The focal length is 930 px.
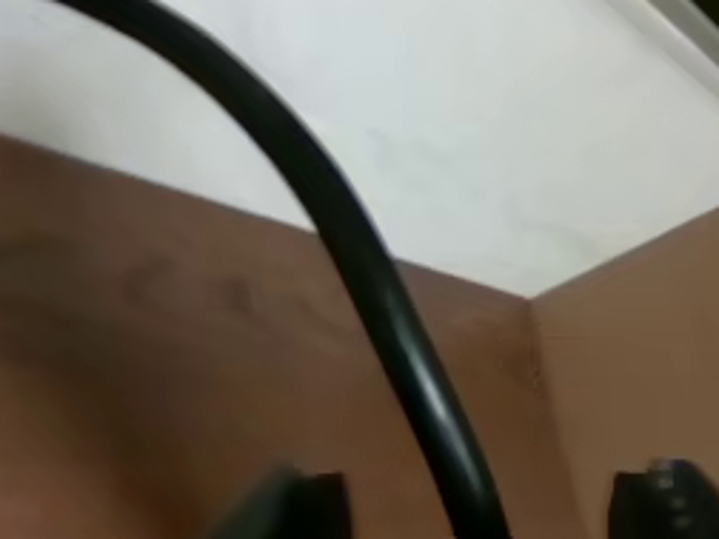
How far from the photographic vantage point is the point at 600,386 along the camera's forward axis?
103.4 cm

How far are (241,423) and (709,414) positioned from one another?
1.651ft

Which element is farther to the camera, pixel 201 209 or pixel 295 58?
pixel 201 209

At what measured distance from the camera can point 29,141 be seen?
26.27 inches

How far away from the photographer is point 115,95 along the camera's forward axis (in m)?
0.63

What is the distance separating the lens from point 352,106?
68.6cm

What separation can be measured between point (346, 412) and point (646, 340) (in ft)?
1.27

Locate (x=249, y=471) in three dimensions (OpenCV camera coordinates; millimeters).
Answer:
(-76, 145, 701)

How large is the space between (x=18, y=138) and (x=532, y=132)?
390mm

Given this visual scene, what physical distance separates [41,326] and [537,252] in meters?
0.55

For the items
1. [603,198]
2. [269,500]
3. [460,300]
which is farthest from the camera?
[460,300]

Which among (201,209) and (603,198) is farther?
(603,198)

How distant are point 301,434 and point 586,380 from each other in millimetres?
422

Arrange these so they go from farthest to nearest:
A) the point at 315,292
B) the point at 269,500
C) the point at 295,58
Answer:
the point at 315,292, the point at 295,58, the point at 269,500

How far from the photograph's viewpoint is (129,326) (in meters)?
0.67

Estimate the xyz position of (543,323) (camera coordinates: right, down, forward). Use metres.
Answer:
(0.222, 0.065, 1.101)

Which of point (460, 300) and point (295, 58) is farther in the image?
point (460, 300)

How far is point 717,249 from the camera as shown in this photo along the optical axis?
38.18 inches

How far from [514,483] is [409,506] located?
17.5 cm

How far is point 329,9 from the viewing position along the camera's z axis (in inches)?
22.98

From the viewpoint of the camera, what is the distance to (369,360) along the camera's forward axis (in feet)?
2.79

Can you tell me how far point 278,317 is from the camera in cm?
78.7

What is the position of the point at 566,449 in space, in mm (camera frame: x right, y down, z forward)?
(236, 203, 1050)
